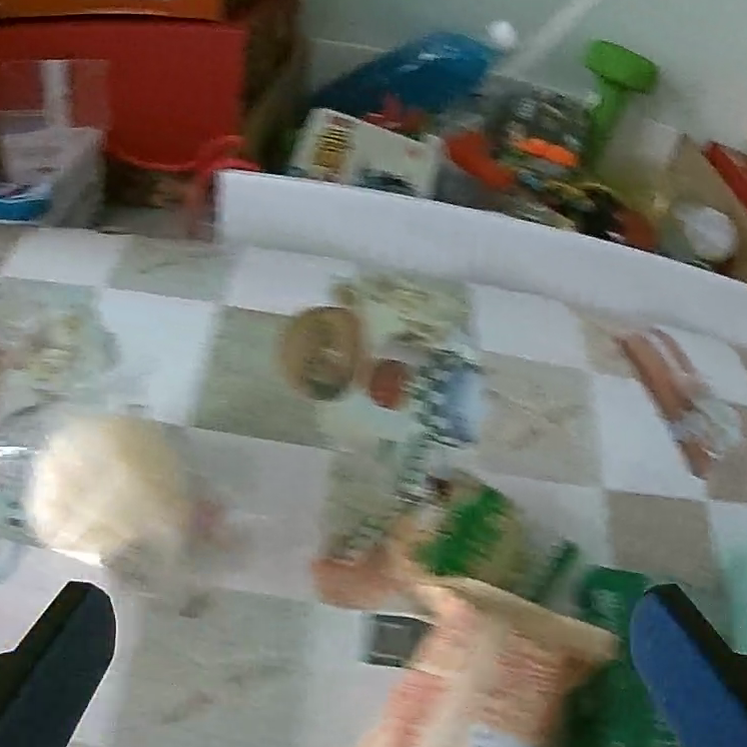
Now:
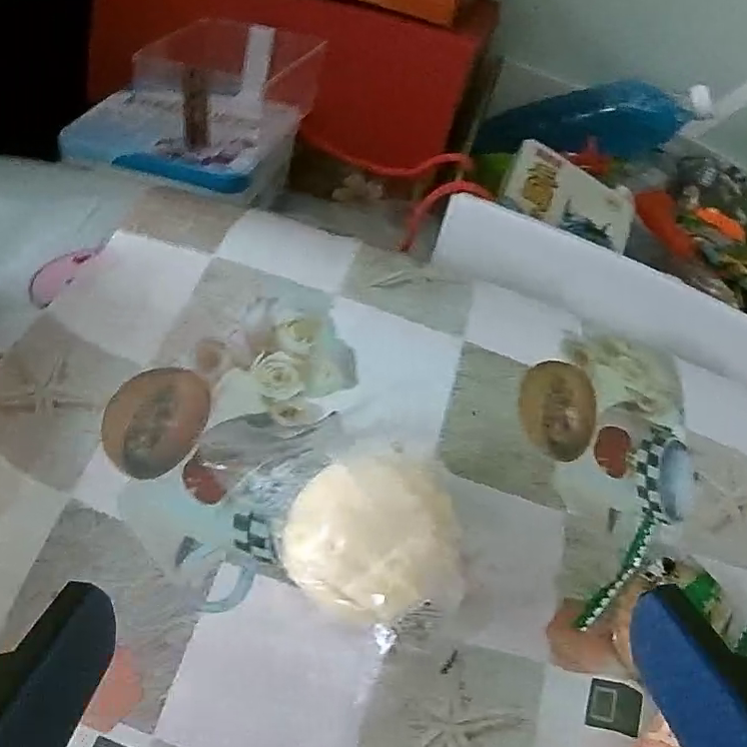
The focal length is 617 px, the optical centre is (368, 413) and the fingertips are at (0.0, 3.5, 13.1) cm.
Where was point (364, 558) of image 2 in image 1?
[74, 507]
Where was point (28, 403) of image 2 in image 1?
out of view
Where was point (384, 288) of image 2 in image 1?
[148, 273]
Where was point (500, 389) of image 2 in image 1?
[260, 342]
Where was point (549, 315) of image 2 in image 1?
[322, 267]
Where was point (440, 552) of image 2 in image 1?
[143, 492]
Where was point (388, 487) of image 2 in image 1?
[92, 440]
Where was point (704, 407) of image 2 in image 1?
[503, 326]
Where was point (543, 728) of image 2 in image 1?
[311, 668]
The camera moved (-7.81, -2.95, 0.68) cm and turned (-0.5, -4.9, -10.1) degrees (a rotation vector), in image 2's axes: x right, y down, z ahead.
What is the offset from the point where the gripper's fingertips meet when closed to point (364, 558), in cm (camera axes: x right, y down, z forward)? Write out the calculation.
Match in image 1: (74, 507)
Lens distortion: too large to triangulate
Estimated depth ≈ 17.3 cm
Right of the camera = (x − centre x) × depth / focal length = (364 − 368) × 17.3 / 617 = -0.1 cm
Down from the camera = (y − centre y) × depth / focal length = (558 − 413) × 17.3 / 617 = 4.1 cm
Offset = (right, down, depth) − fingertips = (-0.1, 4.1, 17.3) − (0.0, 3.5, 13.1) = (-0.1, 0.6, 4.2) cm
Between the fingers? no
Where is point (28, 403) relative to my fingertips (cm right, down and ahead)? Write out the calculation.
Match in image 1: out of view, so can't triangulate
Estimated depth ≈ 21.3 cm
Right of the camera ≈ -13.2 cm
Down from the camera ≈ -0.4 cm
Offset = (right, down, depth) − fingertips = (-13.2, -0.4, 21.3) − (0.0, 3.5, 13.1) = (-13.2, -3.9, 8.2) cm
Between the fingers? no
